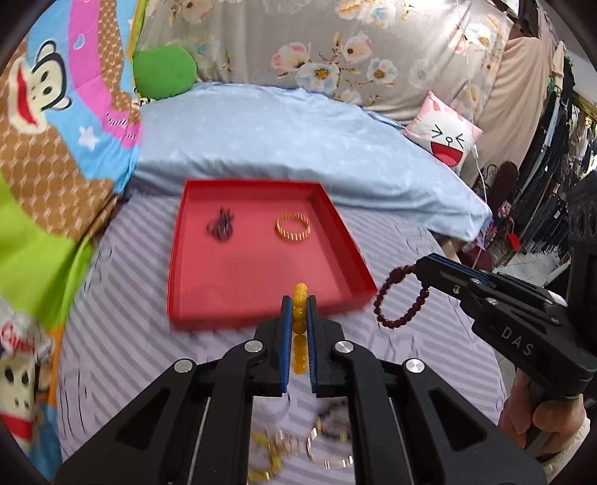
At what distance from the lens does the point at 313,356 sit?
73mm

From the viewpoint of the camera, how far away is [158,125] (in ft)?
1.585

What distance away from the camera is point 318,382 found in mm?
61

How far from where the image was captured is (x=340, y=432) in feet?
0.596

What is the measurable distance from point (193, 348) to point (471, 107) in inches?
60.66

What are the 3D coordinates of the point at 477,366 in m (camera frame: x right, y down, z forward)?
(0.301, 0.208, 0.254)

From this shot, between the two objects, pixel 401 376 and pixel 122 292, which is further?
pixel 122 292

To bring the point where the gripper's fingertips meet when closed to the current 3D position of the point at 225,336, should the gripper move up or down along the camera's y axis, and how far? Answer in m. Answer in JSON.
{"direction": "down", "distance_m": 0.071}

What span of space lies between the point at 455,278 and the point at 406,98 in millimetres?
1309

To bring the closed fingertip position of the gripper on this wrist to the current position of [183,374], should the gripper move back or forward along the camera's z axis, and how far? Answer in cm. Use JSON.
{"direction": "back", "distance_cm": 7.5}

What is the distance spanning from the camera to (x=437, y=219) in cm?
60.1

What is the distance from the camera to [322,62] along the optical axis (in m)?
0.873

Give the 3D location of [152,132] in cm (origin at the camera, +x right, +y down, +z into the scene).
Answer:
(-37.2, -28.1, 45.0)

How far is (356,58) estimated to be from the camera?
84.6cm

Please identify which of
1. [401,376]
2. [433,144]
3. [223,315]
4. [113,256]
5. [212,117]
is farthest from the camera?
[433,144]

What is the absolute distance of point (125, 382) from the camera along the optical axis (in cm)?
15.9

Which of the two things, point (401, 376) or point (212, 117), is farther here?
point (212, 117)

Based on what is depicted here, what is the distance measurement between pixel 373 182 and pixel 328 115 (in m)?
0.519

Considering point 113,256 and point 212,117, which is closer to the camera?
point 113,256

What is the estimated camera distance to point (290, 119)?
70.1cm

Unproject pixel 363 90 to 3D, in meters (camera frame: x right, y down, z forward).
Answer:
(0.354, -0.822, 1.008)

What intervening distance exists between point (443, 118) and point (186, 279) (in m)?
1.298

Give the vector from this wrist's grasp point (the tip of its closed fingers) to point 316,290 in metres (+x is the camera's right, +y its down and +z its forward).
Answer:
(0.025, 0.030, 0.175)

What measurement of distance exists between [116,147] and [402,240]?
0.642 meters

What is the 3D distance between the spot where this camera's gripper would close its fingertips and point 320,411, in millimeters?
162

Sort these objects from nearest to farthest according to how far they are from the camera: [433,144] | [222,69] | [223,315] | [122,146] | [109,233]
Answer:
[223,315] < [109,233] < [122,146] < [222,69] < [433,144]

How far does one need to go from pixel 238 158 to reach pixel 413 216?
0.494 meters
